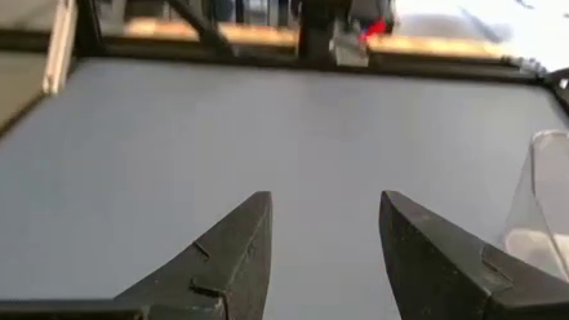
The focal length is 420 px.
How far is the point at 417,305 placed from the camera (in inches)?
3.40

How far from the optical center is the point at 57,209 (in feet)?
1.287

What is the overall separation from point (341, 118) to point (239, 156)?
0.146 m

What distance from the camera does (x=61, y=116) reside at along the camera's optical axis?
519 millimetres

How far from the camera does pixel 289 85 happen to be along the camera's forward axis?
0.600 metres

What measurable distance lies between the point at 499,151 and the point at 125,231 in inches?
16.04

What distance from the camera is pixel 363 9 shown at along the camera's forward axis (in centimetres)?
69.2

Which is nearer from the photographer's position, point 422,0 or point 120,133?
point 120,133

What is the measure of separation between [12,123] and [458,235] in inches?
21.92

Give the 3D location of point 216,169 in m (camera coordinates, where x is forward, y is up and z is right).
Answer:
(0.443, -0.010, -0.070)

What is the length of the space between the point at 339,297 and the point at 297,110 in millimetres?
277

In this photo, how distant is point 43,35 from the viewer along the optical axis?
0.702 metres

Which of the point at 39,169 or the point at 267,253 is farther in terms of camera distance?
the point at 39,169

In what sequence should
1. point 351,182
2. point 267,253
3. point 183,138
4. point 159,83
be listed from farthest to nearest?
point 159,83
point 183,138
point 351,182
point 267,253

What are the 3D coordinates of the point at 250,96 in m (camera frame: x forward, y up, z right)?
(0.573, 0.086, -0.045)

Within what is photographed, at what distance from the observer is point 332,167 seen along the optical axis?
0.452 metres

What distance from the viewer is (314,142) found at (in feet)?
1.599

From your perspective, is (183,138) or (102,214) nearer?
(102,214)

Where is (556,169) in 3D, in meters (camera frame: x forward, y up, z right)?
(0.332, -0.008, 0.218)

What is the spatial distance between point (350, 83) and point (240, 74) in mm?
160

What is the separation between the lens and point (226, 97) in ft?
1.863

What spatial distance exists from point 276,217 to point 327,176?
7.9 cm

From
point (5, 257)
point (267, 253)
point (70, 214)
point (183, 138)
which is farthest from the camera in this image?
point (183, 138)
